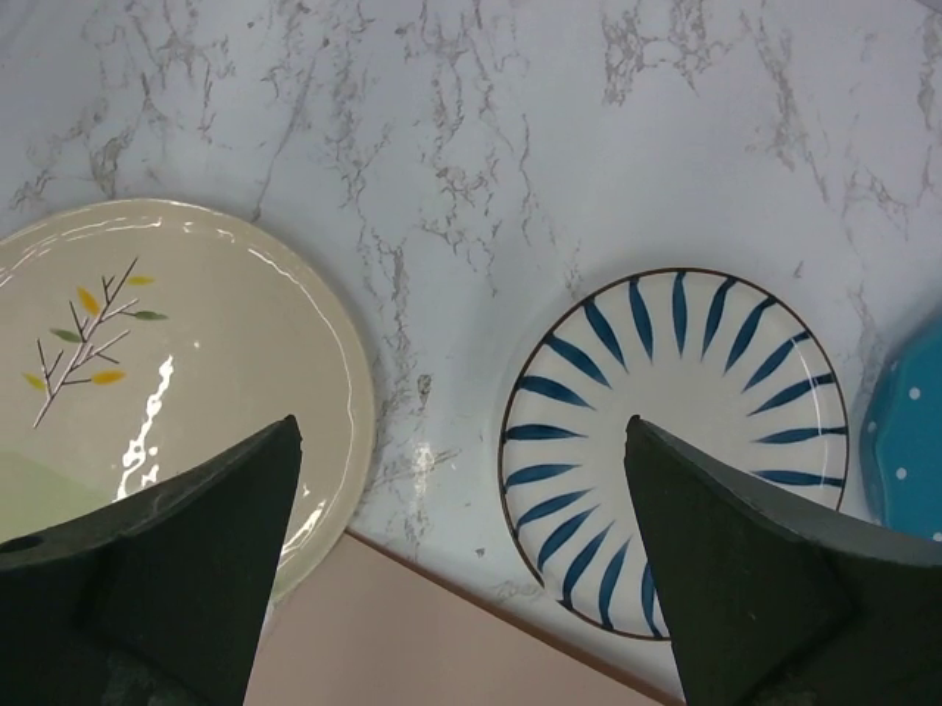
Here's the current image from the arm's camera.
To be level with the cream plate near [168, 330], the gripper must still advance eleven centimetres.
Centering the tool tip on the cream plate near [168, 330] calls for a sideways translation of fifteen centimetres left.
